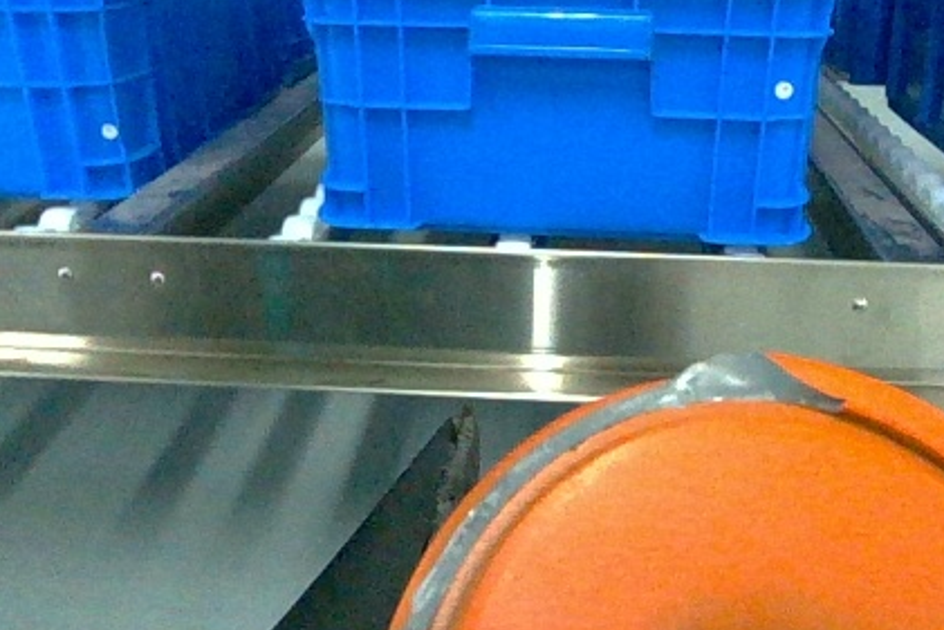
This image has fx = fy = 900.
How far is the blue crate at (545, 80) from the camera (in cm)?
53.9
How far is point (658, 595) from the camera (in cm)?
7.4
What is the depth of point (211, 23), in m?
0.757
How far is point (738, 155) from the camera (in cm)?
54.6
